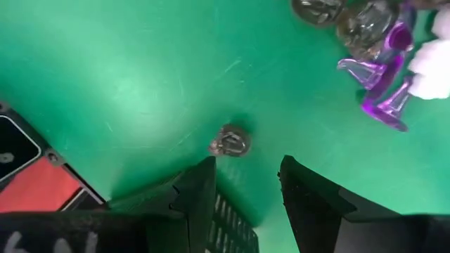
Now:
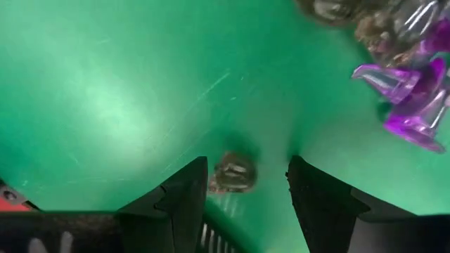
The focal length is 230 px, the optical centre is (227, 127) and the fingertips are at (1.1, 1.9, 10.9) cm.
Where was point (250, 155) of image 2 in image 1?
[250, 128]
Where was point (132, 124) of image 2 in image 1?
[159, 99]
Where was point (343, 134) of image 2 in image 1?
[328, 114]
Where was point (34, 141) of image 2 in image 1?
[78, 110]
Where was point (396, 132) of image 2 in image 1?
[369, 113]
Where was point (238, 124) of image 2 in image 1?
[243, 102]
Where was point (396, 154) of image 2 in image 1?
[372, 132]
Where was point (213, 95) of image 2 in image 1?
[226, 78]
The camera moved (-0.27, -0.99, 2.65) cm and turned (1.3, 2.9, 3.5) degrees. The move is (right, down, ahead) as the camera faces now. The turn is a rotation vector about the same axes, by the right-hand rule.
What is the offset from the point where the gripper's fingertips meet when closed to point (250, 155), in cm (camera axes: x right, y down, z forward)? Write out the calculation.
In image 1: (250, 128)
Lens distortion: small
Corrected for the turn = (250, 128) rotated by (-1.3, -2.9, -3.5) degrees = (238, 132)
Parallax in y = 132 - 155 = -23 px
Pixels from centre = 132 - 127 = 5 px
Depth = (focal length * move down - pixels from centre * move ahead) / parallax = (230 * (-0.99) - 5 * 2.65) / (-23) = (-227.7 - 13.25) / (-23) = -240.95 / (-23) = 10.5 cm
Right of the camera = (x - centre x) * depth / focal length = (250 - 227) * 10.5 / 230 = 1.1 cm
Down from the camera = (y - centre y) * depth / focal length = (155 - 127) * 10.5 / 230 = 1.3 cm
From the fingertips = (right, down, depth) - fingertips = (1.1, 1.3, 10.5) - (1.1, 1.9, 10.9) = (0.0, -0.6, -0.4) cm
Between the fingers? yes
